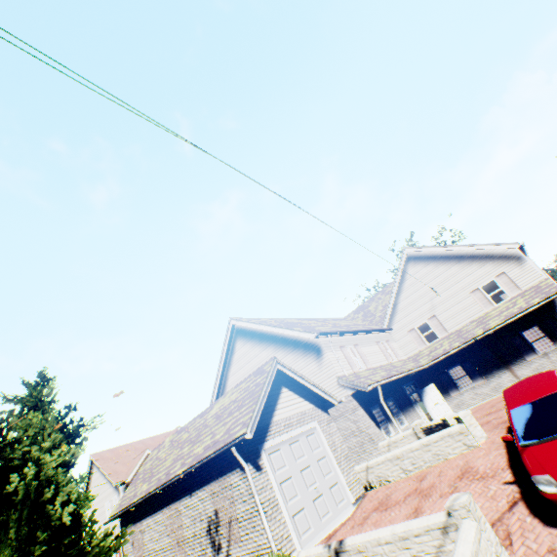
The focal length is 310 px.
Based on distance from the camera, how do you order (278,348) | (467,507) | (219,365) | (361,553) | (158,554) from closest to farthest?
1. (467,507)
2. (361,553)
3. (158,554)
4. (278,348)
5. (219,365)

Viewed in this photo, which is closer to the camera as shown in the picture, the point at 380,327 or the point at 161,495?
the point at 161,495

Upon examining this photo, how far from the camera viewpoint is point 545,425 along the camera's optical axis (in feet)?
22.8

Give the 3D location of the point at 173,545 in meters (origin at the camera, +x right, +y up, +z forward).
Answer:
(-4.06, -10.31, 11.78)

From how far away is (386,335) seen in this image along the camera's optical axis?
24.3 meters

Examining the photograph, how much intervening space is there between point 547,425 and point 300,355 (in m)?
12.0

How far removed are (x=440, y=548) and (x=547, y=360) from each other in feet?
58.3

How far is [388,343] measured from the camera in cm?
2309

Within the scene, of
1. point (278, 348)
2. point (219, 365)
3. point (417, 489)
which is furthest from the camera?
point (219, 365)

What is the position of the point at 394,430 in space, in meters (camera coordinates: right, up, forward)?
(6.05, -8.02, 16.48)

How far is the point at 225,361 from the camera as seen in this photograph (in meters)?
21.8

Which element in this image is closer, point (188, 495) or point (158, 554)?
point (188, 495)

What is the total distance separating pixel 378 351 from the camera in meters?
21.4

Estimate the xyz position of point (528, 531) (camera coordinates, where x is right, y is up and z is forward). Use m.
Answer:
(4.96, -5.05, 6.34)

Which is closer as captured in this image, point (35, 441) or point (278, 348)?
point (35, 441)

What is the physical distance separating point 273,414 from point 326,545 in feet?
14.4

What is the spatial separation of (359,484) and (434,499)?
434 centimetres

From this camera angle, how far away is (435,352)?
21.8 metres

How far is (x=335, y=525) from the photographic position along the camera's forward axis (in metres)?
10.5

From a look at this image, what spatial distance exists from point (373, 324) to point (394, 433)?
11.7m

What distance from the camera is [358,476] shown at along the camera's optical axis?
41.1ft

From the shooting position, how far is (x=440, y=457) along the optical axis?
10792 millimetres

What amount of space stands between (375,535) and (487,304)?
18.4 metres
